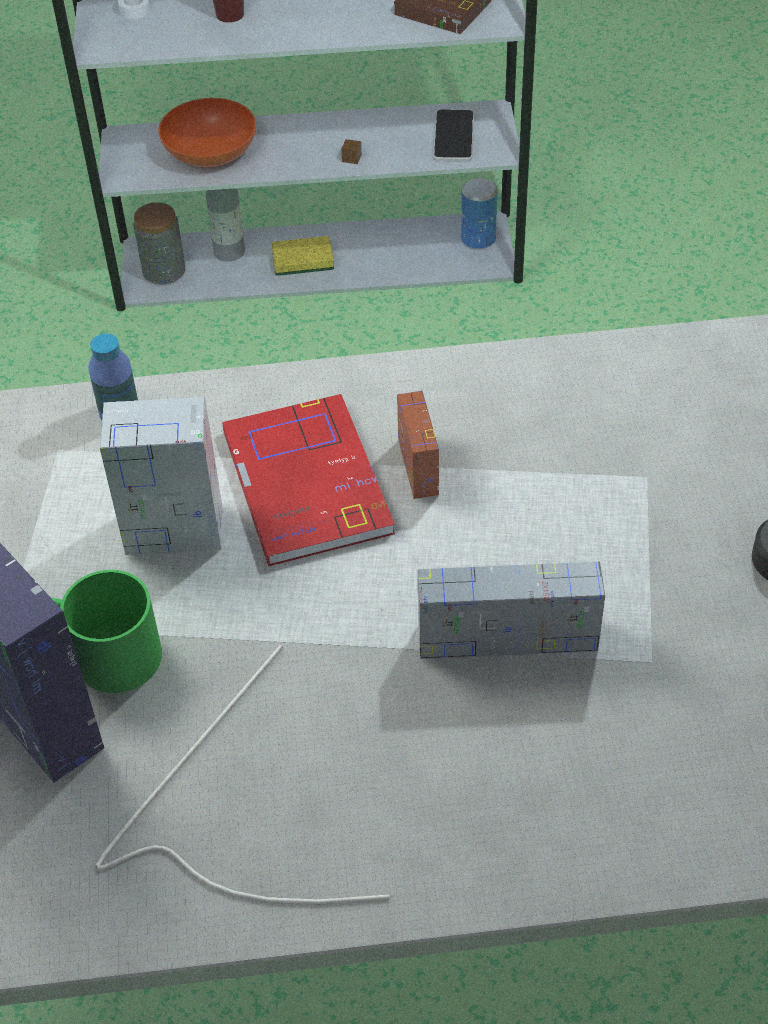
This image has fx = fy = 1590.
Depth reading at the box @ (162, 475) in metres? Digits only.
1.54

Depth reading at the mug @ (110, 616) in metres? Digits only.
1.56

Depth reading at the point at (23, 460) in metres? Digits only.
1.72

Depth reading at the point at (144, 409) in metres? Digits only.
1.54

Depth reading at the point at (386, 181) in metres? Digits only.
3.16

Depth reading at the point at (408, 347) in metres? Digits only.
2.85

